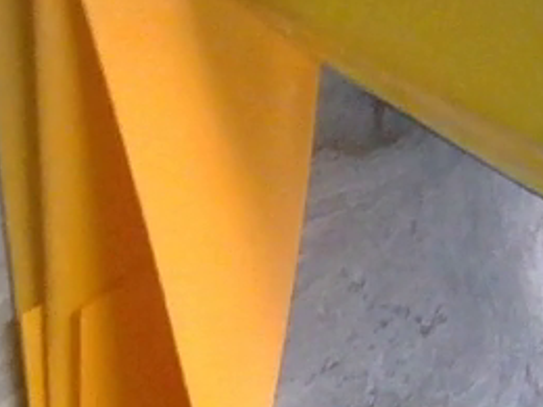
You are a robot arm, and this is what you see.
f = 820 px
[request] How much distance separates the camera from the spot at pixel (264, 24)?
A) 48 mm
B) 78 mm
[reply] B
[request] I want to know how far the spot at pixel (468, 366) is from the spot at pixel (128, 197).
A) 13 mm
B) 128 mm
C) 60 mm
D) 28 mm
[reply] B
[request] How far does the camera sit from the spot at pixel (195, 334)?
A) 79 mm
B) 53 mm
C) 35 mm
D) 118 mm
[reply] A
